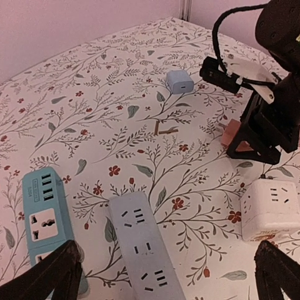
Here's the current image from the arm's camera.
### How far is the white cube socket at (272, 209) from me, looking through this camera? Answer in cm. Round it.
About 18 cm.

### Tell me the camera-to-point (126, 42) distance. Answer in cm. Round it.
About 54 cm.

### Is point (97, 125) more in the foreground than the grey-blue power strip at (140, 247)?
No.

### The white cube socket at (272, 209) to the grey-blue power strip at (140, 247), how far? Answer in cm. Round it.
About 14 cm.

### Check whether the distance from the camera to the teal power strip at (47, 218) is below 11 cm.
No.

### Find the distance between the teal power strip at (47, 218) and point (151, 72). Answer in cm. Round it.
About 35 cm.

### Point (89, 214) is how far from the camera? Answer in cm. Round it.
About 25 cm.

